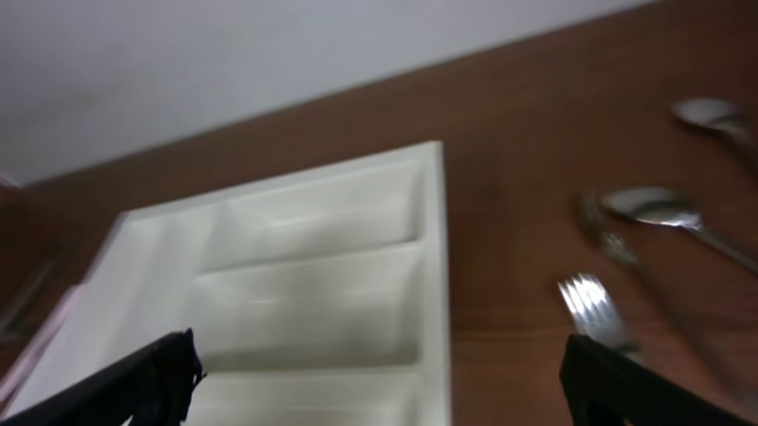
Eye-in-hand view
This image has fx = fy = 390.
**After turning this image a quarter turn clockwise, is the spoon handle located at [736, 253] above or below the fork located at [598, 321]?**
below

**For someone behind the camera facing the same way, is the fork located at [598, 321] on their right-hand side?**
yes

